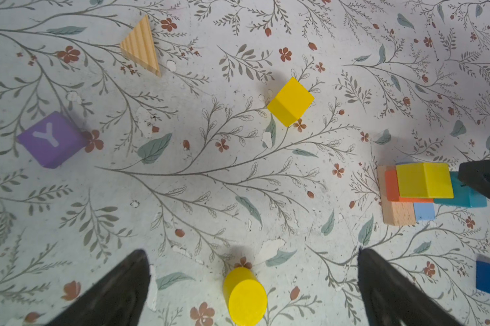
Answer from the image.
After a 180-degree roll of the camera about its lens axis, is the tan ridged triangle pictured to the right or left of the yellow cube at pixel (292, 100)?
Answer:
right
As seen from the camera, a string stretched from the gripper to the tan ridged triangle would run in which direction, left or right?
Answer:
left
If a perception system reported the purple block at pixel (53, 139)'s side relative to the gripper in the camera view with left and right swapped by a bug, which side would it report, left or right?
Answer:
right
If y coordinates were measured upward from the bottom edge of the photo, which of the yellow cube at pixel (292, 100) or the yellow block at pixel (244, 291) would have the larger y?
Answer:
the yellow cube
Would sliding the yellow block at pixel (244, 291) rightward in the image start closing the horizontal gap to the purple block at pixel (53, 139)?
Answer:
no
